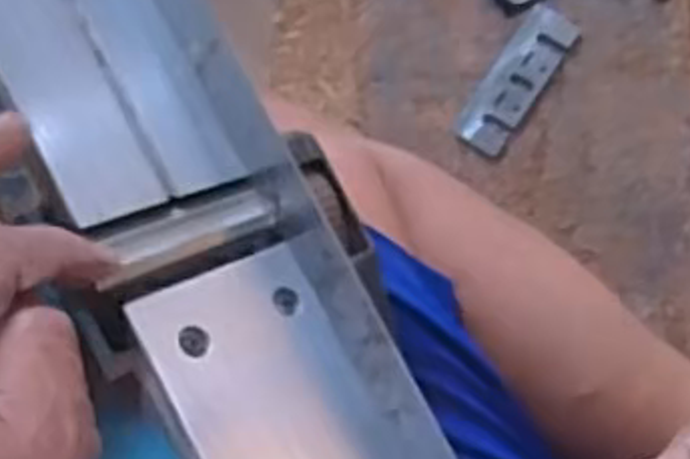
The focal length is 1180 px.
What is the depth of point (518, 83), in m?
0.619
